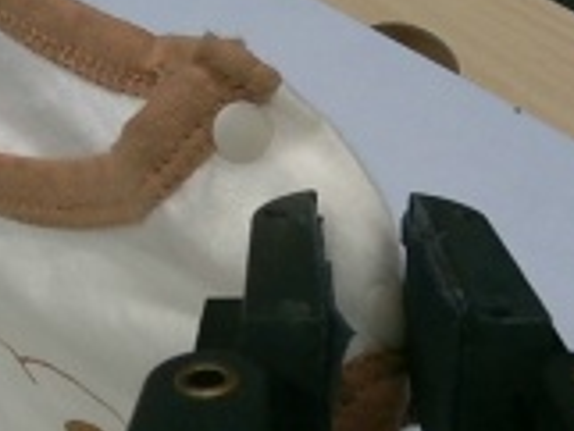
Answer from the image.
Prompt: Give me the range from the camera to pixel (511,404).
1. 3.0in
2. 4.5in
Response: 1

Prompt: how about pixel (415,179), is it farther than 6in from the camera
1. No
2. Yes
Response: 2

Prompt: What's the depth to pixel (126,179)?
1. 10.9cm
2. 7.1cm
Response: 1

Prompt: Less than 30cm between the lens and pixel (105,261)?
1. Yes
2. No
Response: 1

